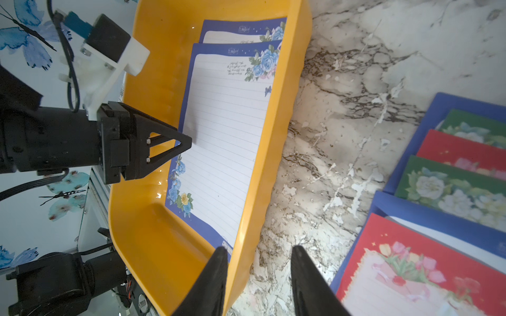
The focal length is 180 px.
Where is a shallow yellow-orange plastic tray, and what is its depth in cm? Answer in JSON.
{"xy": [166, 253], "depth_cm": 25.5}
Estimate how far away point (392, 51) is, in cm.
14.8
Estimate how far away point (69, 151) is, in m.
0.154
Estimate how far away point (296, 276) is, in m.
0.085
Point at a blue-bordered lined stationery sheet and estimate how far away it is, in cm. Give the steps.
Position in the image: (232, 70)
Edge pixels: (197, 232), (237, 44)
Apparent size = √((237 − 197)² + (232 − 44)²) = 192 px
Actual size ≈ 24.6 cm
Distance from the camera = focal length × actual size / apparent size = 180 × 24.6 / 192 = 23.1 cm
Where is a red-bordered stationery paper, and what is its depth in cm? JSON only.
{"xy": [459, 148], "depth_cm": 12.4}
